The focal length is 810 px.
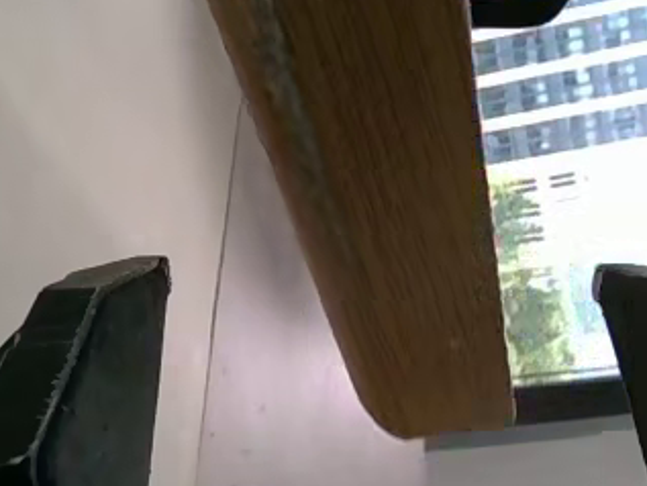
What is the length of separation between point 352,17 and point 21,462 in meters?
0.056

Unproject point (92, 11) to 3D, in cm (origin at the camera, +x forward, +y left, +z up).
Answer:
(28.4, 8.1, 8.1)

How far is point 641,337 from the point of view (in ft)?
0.326

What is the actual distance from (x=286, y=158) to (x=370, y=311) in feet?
0.105

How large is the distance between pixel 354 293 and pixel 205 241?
214 millimetres

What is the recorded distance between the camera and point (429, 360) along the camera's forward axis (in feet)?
0.426

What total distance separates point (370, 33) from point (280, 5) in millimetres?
10

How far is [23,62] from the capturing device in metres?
0.239

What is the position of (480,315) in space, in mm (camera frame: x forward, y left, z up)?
(123, -24, -11)

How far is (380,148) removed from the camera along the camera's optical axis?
3.92 inches

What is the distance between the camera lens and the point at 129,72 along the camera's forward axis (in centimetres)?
30.1

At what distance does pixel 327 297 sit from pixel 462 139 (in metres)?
0.037

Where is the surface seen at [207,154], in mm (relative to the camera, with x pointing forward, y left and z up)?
(350, 50, 38)

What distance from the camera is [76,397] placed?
0.068 meters

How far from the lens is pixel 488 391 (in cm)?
13.6

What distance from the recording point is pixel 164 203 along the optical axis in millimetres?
301

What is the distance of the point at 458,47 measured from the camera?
3.59 inches

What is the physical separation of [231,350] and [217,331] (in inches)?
0.52
